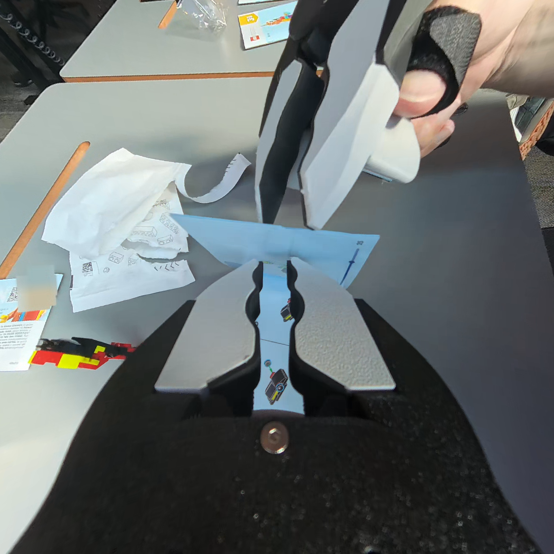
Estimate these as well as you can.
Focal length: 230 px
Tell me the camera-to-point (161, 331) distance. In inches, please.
3.1 inches

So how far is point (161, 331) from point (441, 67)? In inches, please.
5.6 inches

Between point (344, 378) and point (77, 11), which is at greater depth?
point (77, 11)

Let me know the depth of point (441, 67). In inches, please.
3.4 inches

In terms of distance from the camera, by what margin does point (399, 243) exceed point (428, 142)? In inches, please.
3.6 inches

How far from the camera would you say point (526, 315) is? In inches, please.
7.9 inches

